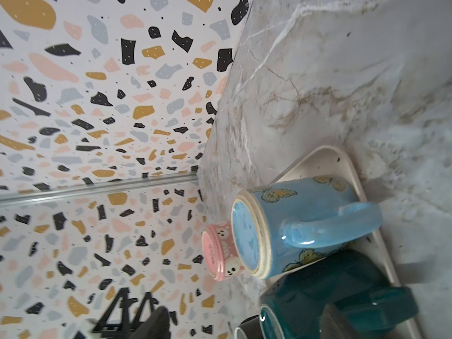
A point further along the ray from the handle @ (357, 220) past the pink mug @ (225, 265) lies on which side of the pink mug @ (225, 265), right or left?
left
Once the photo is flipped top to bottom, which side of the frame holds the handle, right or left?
right
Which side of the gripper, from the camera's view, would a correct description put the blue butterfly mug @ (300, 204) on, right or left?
right
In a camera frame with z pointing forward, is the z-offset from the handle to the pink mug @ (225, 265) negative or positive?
positive
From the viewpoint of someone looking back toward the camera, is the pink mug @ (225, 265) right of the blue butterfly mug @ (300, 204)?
yes
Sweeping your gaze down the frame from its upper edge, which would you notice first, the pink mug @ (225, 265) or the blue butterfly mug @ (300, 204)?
the blue butterfly mug
